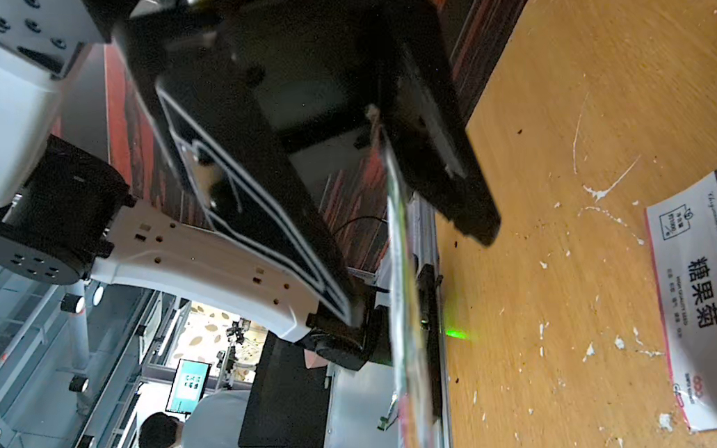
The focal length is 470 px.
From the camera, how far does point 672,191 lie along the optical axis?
236mm

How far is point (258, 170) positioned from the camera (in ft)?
0.474

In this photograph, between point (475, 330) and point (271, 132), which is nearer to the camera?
point (271, 132)

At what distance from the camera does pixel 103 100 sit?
0.746 meters

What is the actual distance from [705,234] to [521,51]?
33.8 cm

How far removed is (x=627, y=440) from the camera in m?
0.225

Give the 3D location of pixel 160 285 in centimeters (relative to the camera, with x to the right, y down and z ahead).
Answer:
(-17.3, 5.2, 44.9)

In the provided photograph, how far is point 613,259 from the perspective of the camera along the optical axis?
0.269m

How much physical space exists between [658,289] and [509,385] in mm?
152

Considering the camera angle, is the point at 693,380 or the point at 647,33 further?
the point at 647,33

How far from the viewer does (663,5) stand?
28.2cm

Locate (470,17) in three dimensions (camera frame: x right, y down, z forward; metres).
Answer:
(0.155, -0.259, 0.615)

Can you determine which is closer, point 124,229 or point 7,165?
point 7,165

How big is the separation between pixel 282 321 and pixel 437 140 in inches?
14.20

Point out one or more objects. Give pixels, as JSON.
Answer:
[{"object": "seated person", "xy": [210, 442]}]

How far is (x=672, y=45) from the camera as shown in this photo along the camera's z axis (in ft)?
0.871

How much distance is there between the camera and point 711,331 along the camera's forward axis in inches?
7.59

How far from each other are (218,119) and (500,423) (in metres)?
0.308
